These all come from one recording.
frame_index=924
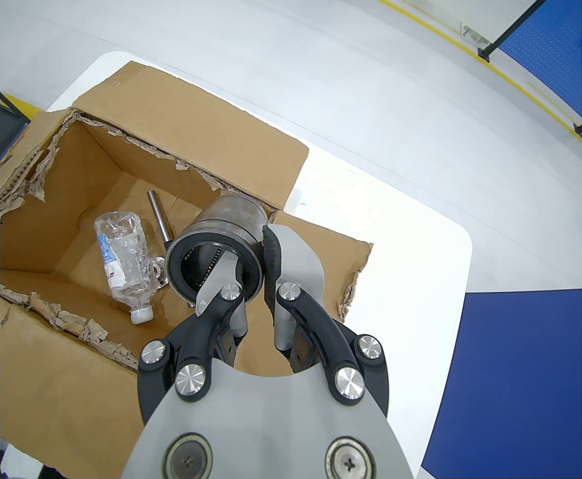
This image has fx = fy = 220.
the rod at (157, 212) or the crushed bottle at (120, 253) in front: crushed bottle
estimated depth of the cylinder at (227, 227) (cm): 11.4
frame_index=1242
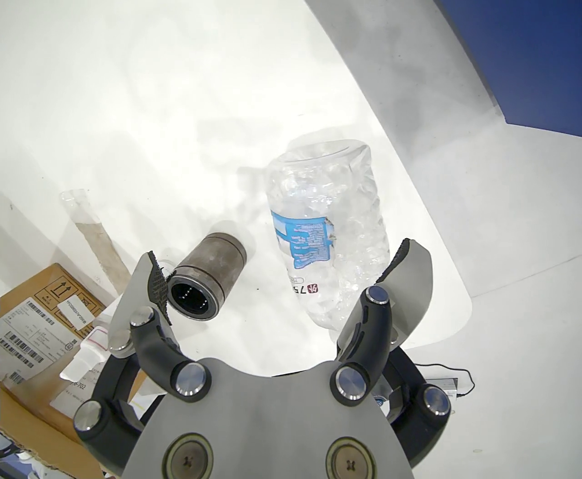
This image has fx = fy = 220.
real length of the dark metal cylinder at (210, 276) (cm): 8.2
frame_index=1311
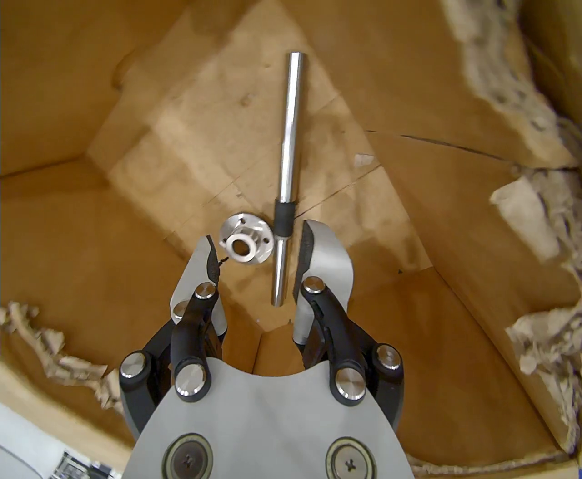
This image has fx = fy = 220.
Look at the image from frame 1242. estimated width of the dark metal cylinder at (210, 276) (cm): 4.8
